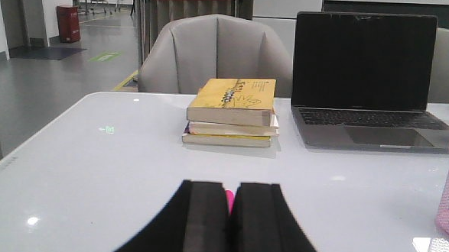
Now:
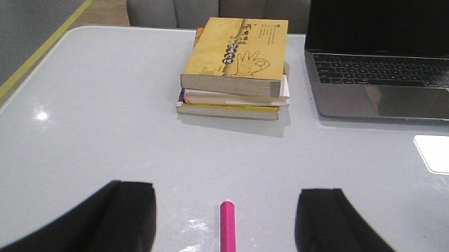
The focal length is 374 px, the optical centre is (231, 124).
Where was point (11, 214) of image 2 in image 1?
[37, 203]
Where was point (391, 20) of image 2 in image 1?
[361, 80]
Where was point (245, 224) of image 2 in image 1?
hidden
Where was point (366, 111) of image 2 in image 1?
[346, 141]
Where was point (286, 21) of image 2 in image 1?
[274, 80]
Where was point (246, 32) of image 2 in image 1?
[241, 86]
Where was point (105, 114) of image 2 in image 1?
[119, 143]
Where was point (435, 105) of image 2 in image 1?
[404, 138]
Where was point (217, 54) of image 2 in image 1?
[217, 97]
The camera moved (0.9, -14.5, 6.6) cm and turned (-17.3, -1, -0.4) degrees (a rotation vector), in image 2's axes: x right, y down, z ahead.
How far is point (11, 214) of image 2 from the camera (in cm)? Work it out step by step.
In image 1: (37, 203)
Lens distortion: small
Without the rotation = (37, 203) rotated by (17.3, 1, 0.4) degrees = (48, 87)
Disparity in y = 87 − 214 = -127 px
Pixels from centre = 87 − 124 = -37 px
Depth = (focal length × move down − pixels from centre × move ahead) / disparity = (374 × (-14.5) − (-37) × 6.6) / (-127) = (-5423 − (-244.2)) / (-127) = -5178.8 / (-127) = 40.8 cm
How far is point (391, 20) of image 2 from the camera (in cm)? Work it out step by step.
In image 1: (361, 80)
Lens distortion: small
Without the rotation = (361, 80) rotated by (17.3, 1, 0.4) degrees = (381, -42)
Disparity in y = -42 − 20 = -62 px
Pixels from centre = -42 − 124 = -166 px
Depth = (focal length × move down − pixels from centre × move ahead) / disparity = (374 × (-14.5) − (-166) × 6.6) / (-62) = (-5423 − (-1095.6)) / (-62) = -4327.4 / (-62) = 69.8 cm
